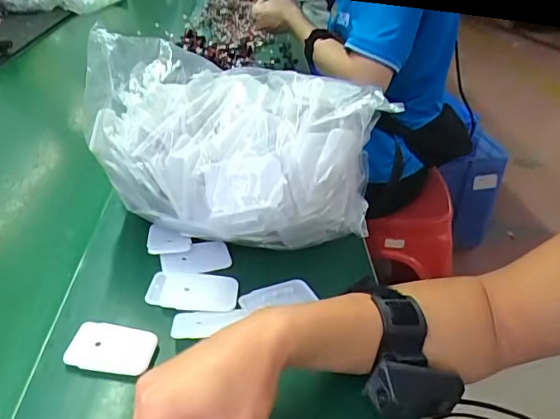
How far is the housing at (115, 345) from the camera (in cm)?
38.9
